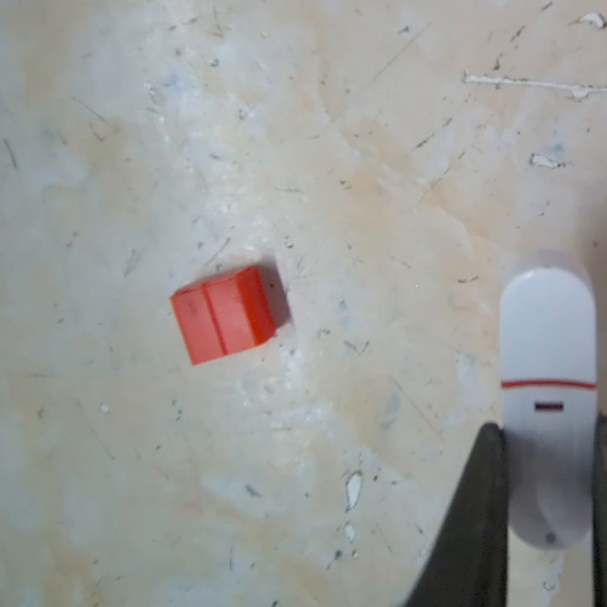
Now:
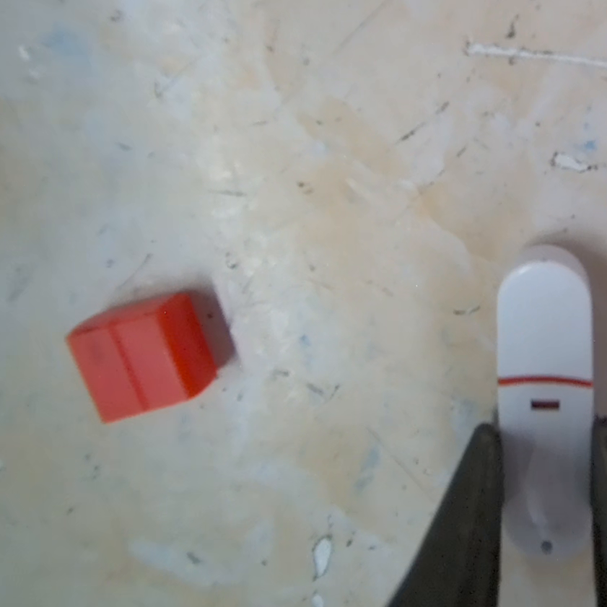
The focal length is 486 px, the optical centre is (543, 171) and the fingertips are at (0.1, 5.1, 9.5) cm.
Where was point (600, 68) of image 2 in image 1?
[564, 89]
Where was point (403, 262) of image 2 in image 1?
[419, 241]
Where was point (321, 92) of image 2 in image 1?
[358, 113]
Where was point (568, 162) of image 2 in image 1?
[542, 161]
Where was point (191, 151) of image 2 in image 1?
[263, 159]
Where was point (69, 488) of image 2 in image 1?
[158, 429]
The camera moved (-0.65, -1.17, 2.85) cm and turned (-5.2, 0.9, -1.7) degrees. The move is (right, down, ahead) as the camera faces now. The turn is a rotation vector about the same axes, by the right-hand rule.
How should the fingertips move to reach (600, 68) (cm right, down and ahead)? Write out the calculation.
In image 1: (564, 89)
Lens distortion: small
With the camera's turn undone = (564, 89) rotated by (5.2, -0.9, 1.7) degrees = (560, 43)
Shift in x = 560 − 600 = -40 px
Pixels from centre = 560 − 543 = 17 px
Depth = (focal length × move right − pixels from centre × move ahead) / shift = (486 × (-0.65) − 17 × 2.85) / (-40) = (-315.9 − 48.45) / (-40) = -364.35 / (-40) = 9.1 cm
Right of the camera = (x − centre x) × depth / focal length = (600 − 543) × 9.1 / 486 = 1.1 cm
Down from the camera = (y − centre y) × depth / focal length = (68 − 171) × 9.1 / 486 = -1.9 cm
From the fingertips = (right, down, depth) − fingertips = (1.1, -1.9, 9.1) − (0.1, 5.1, 9.5) = (1.0, -7.0, -0.4) cm
Would closing now pinch that exact spot? no
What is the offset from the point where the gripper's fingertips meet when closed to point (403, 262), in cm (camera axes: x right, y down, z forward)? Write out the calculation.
In image 1: (419, 241)
Lens distortion: small
With the camera's turn undone = (419, 241) rotated by (5.2, -0.9, 1.7) degrees = (411, 193)
Shift in y = 193 − 262 = -69 px
Pixels from centre = 193 − 171 = 22 px
Depth = (focal length × move down − pixels from centre × move ahead) / shift = (486 × (-1.17) − 22 × 2.85) / (-69) = (-568.62 − 62.7) / (-69) = -631.32 / (-69) = 9.1 cm
Right of the camera = (x − centre x) × depth / focal length = (403 − 543) × 9.1 / 486 = -2.6 cm
Down from the camera = (y − centre y) × depth / focal length = (262 − 171) × 9.1 / 486 = 1.7 cm
From the fingertips = (right, down, depth) − fingertips = (-2.6, 1.7, 9.1) − (0.1, 5.1, 9.5) = (-2.7, -3.4, -0.4) cm
Would closing now pinch that exact spot? no
